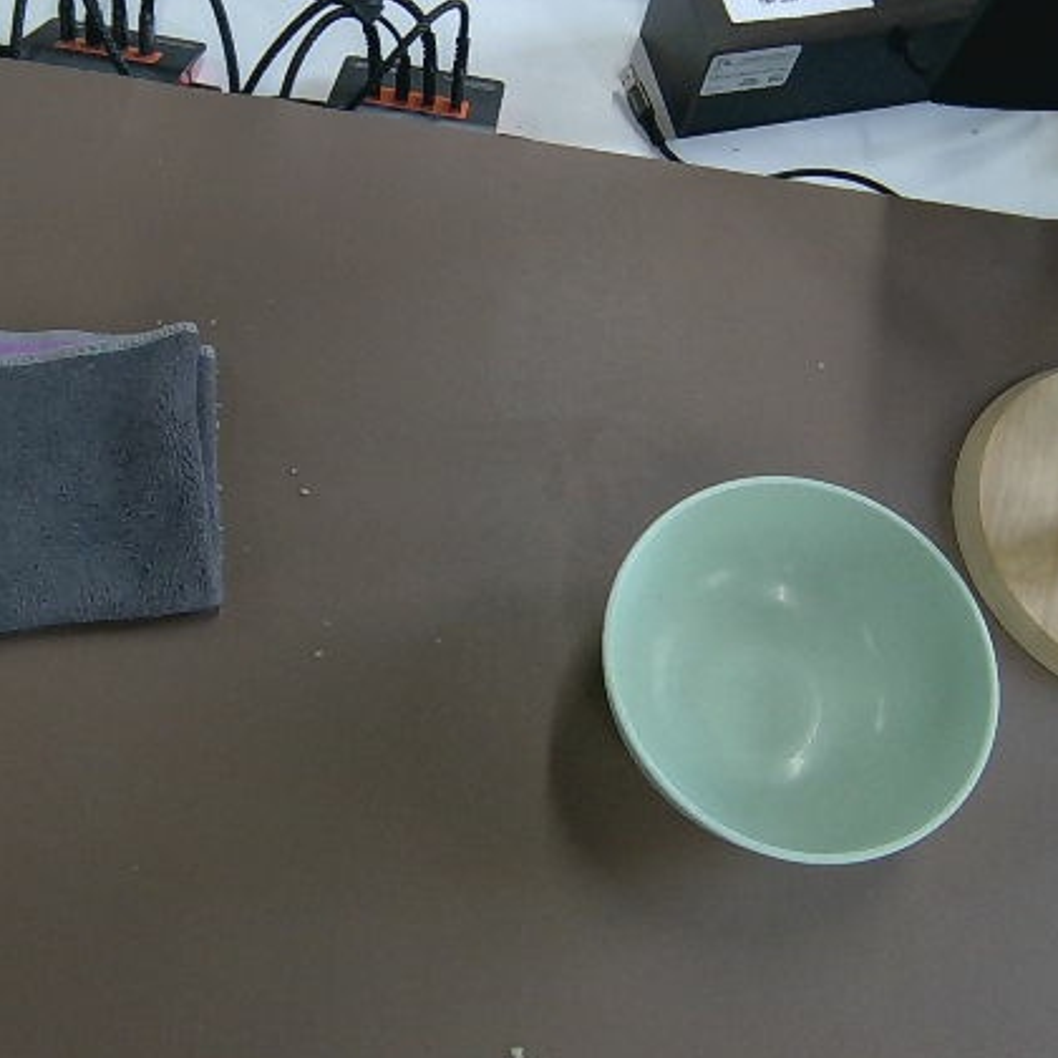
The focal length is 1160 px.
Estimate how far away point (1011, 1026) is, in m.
0.407
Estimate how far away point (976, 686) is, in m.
0.397
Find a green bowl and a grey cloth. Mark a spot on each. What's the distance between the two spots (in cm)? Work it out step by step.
Green bowl: at (799, 671), depth ≈ 43.9 cm
Grey cloth: at (56, 469), depth ≈ 46.0 cm
Offset across the image ≈ 29.6 cm
Depth offset = 46.0 − 43.9 = 2.1 cm
Total distance = √(offset across the image² + depth offset²) = √(29.6² + 2.1²) = 29.7 cm
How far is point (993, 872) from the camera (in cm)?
42.7
